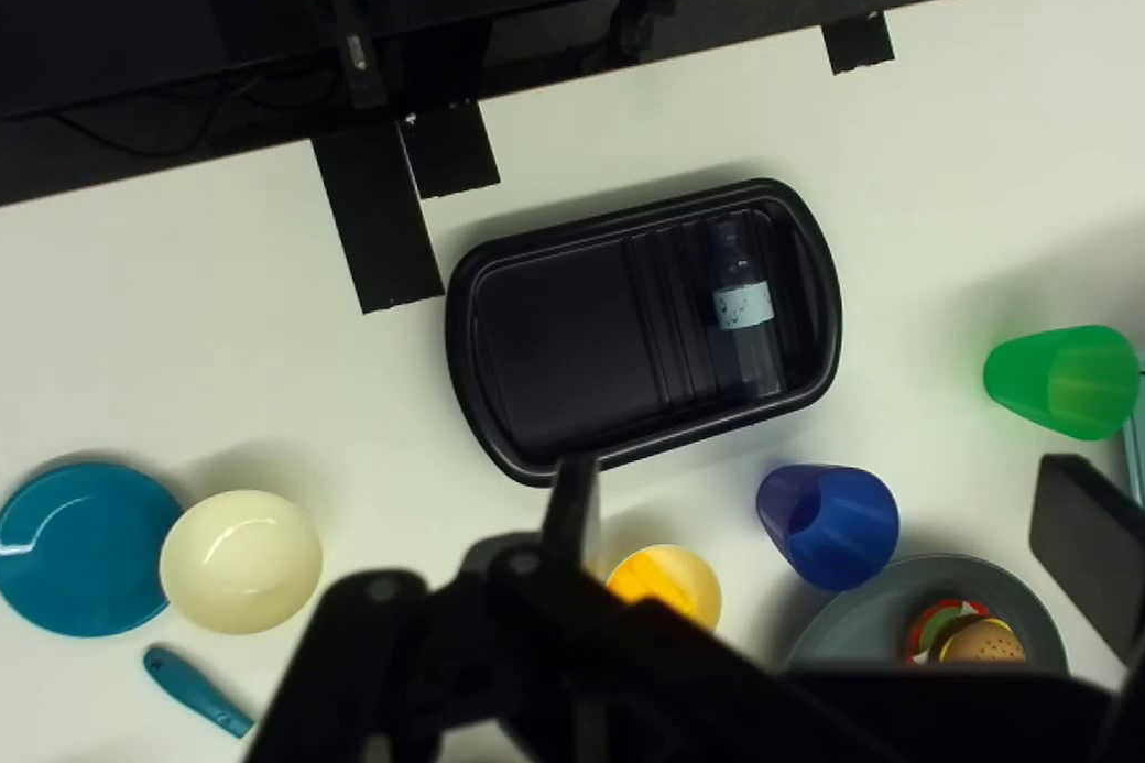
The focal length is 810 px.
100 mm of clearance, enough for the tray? Nope.
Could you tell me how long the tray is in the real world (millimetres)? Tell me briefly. The overall length of the tray works out to 257 mm.
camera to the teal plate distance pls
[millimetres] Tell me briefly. The teal plate is at a depth of 454 mm.
